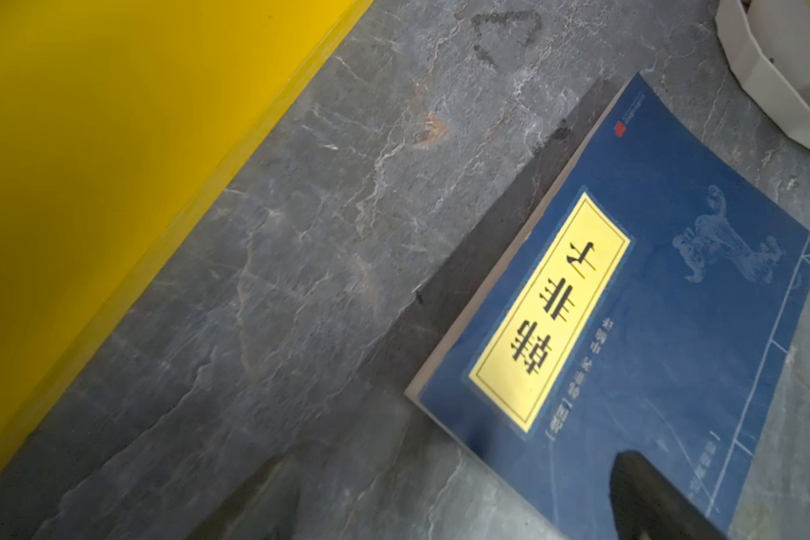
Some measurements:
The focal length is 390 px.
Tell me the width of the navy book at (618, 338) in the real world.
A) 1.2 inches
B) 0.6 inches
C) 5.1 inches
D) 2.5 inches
C) 5.1 inches
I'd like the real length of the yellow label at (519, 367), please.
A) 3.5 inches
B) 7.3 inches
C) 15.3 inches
A) 3.5 inches
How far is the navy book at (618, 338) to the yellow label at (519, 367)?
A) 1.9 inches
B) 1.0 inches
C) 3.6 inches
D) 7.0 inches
A) 1.9 inches
